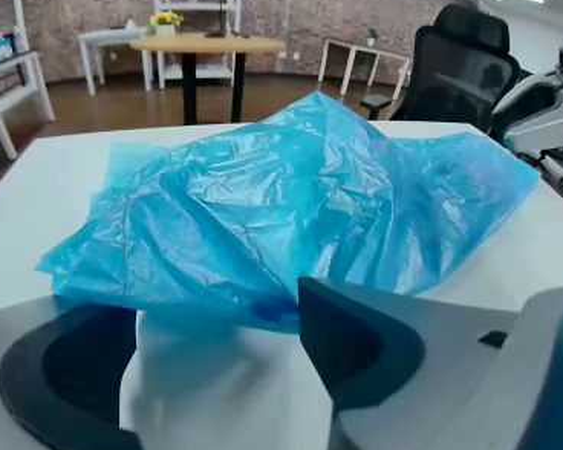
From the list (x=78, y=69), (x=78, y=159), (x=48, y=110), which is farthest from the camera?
(x=78, y=69)

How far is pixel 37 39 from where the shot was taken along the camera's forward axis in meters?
1.323

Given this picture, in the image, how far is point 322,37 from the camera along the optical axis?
9.939 ft

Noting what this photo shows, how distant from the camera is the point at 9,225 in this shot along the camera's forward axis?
0.099 m

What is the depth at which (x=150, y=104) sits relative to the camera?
189.6cm

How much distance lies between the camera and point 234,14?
6.945 feet

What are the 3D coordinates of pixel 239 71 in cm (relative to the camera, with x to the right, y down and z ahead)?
(-24.0, -103.3, 132.2)

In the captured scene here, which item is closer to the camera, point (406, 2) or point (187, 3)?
point (187, 3)

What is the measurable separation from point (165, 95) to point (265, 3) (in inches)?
80.79

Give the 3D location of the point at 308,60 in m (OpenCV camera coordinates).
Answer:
(0.586, -2.629, 3.257)

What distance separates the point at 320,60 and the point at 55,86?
14.163 feet

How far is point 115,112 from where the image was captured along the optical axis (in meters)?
1.675

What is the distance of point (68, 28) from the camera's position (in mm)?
1473

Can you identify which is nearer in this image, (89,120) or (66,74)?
(89,120)

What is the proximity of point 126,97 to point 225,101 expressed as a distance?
3.932ft

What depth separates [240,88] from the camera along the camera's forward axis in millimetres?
1416

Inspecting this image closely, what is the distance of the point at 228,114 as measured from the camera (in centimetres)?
201.5

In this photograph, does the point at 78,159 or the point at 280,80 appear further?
the point at 280,80

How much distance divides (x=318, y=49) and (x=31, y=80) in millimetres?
4636

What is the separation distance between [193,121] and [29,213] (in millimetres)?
1426

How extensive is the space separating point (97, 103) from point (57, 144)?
264.1cm

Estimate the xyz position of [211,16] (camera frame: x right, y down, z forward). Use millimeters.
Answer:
(-794, -2837, 2239)

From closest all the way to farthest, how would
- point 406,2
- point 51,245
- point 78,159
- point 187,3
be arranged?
point 51,245, point 78,159, point 187,3, point 406,2
